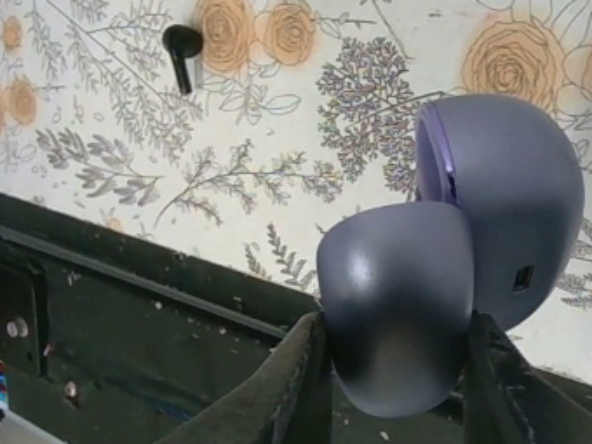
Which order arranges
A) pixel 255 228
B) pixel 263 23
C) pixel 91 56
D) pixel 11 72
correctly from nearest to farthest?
pixel 263 23, pixel 255 228, pixel 91 56, pixel 11 72

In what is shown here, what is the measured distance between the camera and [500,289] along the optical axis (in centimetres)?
13.7

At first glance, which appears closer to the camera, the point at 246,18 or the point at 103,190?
the point at 246,18

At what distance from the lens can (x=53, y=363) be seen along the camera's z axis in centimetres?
49.9

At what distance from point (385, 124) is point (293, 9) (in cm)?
6.6

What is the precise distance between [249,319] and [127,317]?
9.5cm

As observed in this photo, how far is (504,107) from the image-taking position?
130 millimetres

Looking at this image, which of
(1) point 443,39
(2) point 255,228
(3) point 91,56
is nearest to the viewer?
(1) point 443,39

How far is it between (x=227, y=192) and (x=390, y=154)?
9.9cm

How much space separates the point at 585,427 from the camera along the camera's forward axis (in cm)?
8.4

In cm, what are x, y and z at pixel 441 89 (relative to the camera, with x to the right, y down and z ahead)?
(5.6, -5.1, 28.5)

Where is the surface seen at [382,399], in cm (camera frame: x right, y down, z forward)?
(1.5, 3.1, 12.9)

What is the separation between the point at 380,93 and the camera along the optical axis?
0.997ft

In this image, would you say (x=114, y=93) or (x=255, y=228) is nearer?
(x=255, y=228)

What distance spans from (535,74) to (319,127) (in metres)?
0.10

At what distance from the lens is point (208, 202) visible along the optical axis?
38.3 cm

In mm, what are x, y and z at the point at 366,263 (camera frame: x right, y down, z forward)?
(11, 6, 117)

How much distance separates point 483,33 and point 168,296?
0.752ft

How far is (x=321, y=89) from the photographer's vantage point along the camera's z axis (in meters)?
0.32

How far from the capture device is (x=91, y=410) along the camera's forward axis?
48.0cm

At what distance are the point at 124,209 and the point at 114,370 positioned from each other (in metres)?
0.10

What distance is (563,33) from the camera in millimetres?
249
